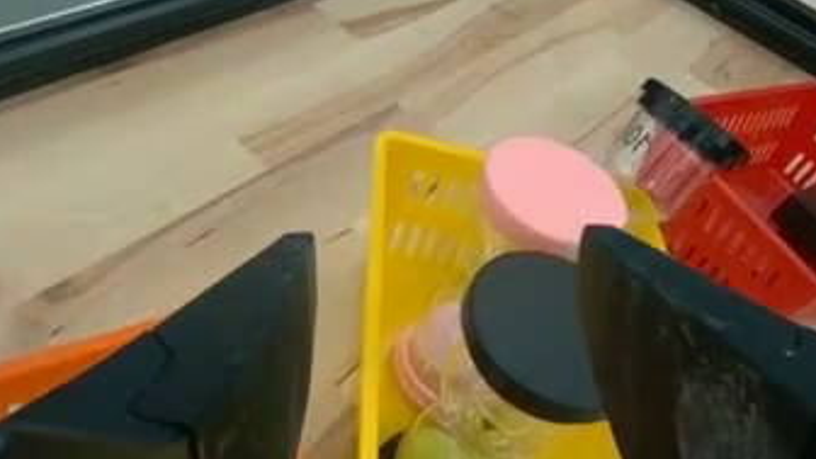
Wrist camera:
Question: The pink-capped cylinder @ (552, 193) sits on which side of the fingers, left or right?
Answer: From what I can see, right.

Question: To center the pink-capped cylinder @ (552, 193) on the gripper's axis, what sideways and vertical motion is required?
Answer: It's 0.038 metres to the right and 0.039 metres down.

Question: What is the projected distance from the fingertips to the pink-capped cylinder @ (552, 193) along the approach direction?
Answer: Still 0.111 metres.

